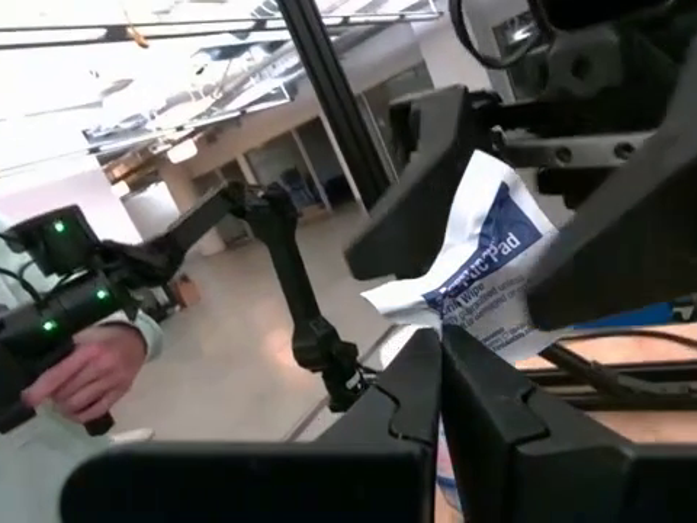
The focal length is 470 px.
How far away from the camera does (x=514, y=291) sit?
0.11m

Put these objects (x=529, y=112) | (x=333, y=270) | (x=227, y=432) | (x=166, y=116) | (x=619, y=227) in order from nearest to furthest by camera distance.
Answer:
(x=619, y=227), (x=529, y=112), (x=227, y=432), (x=333, y=270), (x=166, y=116)

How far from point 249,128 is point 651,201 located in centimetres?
602.4

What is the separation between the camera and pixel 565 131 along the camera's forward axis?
16.1cm

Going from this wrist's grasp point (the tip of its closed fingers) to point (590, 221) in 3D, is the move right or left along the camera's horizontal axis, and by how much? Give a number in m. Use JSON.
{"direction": "right", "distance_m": 0.030}

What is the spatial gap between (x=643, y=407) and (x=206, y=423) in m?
2.87

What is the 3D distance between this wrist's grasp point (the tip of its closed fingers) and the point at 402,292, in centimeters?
1.4

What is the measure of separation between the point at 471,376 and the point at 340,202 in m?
6.09

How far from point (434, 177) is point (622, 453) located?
0.406 feet

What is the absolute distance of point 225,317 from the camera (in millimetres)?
4719

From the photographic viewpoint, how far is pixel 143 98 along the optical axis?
4851 mm

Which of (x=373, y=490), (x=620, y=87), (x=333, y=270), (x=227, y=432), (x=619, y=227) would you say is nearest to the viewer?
(x=373, y=490)

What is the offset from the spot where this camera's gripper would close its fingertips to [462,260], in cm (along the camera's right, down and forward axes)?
(0.7, -1.9, 0.1)

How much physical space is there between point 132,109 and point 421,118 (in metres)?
5.42

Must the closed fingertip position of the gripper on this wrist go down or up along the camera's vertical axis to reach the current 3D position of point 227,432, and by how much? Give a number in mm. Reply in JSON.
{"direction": "down", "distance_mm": 980}

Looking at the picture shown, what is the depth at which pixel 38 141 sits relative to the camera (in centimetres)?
443.8

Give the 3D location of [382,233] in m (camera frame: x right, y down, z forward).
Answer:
(0.010, -0.008, 0.138)

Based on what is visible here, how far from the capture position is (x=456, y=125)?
0.16 meters

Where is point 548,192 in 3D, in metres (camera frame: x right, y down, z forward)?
(0.077, -0.027, 0.175)

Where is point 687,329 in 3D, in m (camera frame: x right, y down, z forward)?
(0.480, 0.096, 0.619)

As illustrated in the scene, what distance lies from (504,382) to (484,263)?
0.135 feet

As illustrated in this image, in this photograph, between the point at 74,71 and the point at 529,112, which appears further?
the point at 74,71

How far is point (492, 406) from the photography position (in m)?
0.07

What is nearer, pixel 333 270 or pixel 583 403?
pixel 583 403

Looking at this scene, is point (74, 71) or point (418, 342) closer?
point (418, 342)

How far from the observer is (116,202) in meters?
5.11

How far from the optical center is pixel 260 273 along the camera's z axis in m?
5.41
